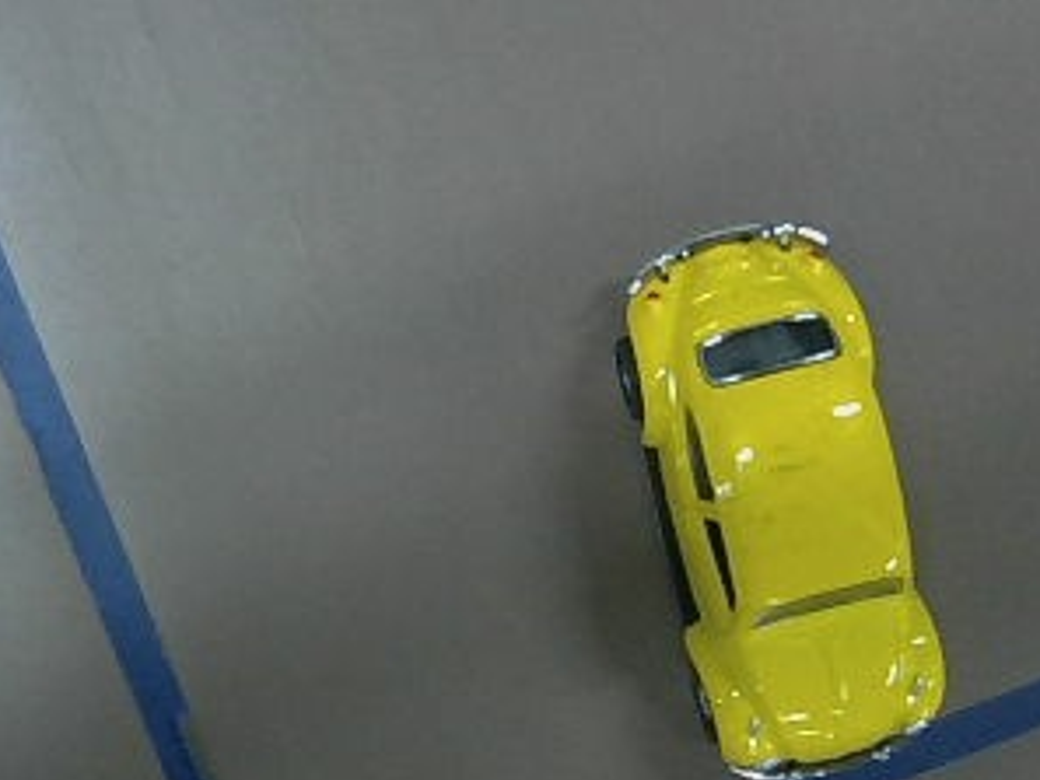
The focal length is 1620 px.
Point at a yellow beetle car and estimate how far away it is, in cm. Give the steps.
Pixel: (747, 351)
Edge pixels: (716, 237), (841, 760)
Size in the image = sqrt((841 - 716)^2 + (760 - 237)^2) = 538 px
Physical size ≈ 10.2 cm
Distance from the camera = focal length * physical size / size in the image = 1620 * 10.2 / 538 = 30.7 cm
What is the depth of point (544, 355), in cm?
32.0
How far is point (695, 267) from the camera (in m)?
0.300
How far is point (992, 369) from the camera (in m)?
0.323
